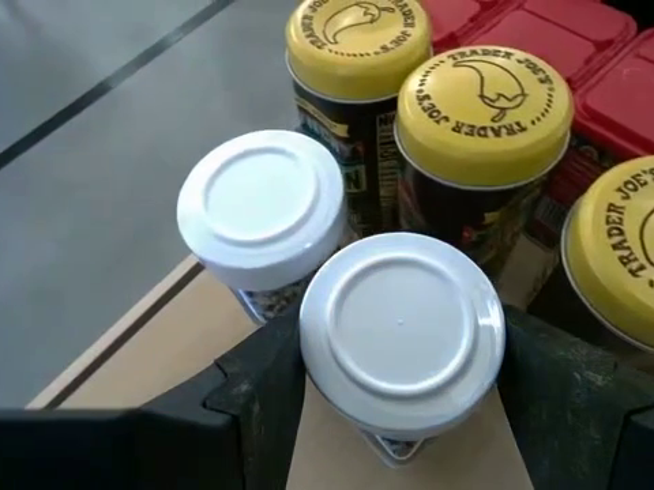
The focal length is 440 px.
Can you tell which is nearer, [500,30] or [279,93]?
[500,30]

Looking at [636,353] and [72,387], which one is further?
[72,387]

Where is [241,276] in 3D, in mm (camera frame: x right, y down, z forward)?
(-22, 8, 115)

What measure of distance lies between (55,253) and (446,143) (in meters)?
1.52

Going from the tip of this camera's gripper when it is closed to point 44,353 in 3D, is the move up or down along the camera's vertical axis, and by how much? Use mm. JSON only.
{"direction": "down", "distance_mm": 268}

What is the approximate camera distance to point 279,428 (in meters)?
0.08

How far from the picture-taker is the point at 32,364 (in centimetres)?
119.4

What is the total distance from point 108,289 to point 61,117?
82.7 cm

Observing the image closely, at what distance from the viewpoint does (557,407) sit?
7.2 cm

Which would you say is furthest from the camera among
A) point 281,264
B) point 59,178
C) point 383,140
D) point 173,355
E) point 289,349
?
point 59,178

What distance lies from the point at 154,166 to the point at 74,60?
82.0 cm

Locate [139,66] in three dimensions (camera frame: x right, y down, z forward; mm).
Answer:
(-754, -724, 1827)

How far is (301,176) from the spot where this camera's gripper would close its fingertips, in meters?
0.05

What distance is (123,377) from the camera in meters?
0.21

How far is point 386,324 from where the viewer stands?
0.316 ft

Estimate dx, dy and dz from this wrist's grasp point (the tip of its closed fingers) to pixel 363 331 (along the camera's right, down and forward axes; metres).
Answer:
(-0.009, -0.001, -0.012)

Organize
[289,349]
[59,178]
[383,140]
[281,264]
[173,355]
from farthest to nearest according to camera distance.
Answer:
[59,178], [173,355], [383,140], [281,264], [289,349]

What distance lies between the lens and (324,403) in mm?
195

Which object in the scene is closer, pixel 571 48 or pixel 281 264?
pixel 281 264

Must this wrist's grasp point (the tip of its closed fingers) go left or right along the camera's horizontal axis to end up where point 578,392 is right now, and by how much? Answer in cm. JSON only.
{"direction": "right", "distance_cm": 2.3}

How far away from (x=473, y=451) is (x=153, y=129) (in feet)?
5.44

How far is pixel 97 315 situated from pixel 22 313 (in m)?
0.23

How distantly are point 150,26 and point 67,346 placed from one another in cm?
143.8

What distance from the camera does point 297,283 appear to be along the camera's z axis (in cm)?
12.3

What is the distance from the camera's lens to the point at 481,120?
0.386 feet

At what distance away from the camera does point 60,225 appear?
1.44 m

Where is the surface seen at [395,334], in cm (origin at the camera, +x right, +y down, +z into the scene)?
(1.5, 1.9, 9.5)
